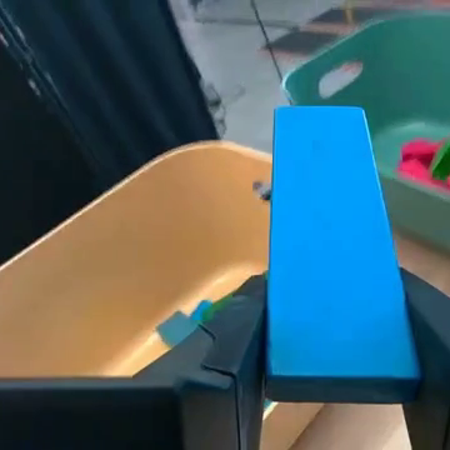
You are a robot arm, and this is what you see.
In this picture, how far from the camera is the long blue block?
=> 92 mm.
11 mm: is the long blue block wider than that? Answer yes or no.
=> Yes.
